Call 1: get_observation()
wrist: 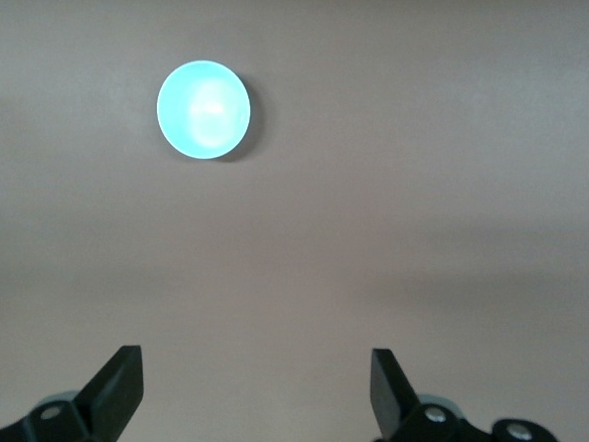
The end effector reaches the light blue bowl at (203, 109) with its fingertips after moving 97 millimetres to the left, 158 millimetres up and 384 millimetres forward.
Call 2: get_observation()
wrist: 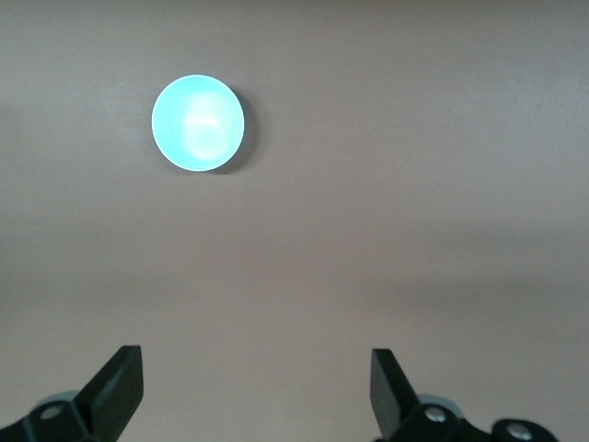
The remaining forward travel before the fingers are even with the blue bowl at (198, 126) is 387 millimetres.
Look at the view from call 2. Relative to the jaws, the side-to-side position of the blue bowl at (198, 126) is 105 millimetres to the left.
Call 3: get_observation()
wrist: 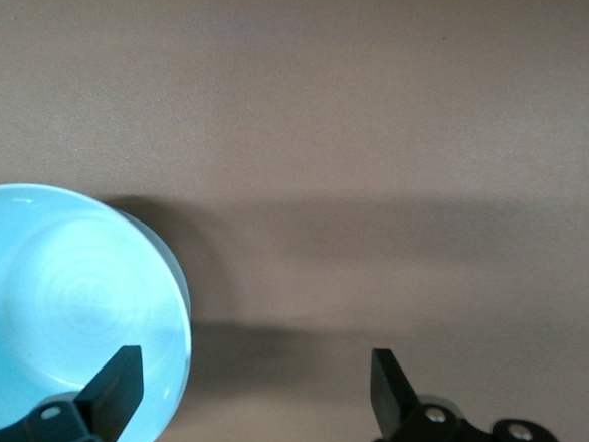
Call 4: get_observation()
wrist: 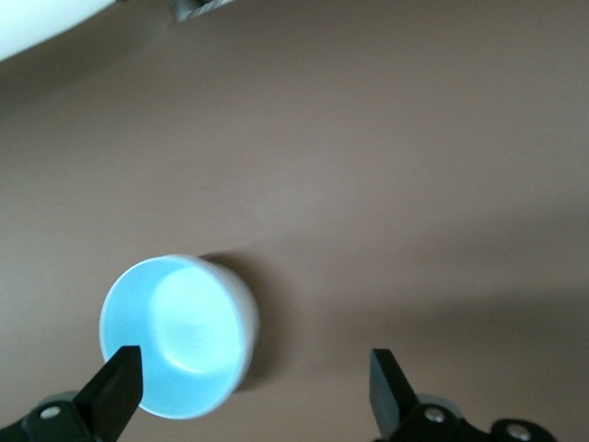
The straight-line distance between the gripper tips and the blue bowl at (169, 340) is 206 millimetres.
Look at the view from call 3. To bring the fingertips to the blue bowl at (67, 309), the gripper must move 93 millimetres to the left, 12 millimetres up and 23 millimetres forward.
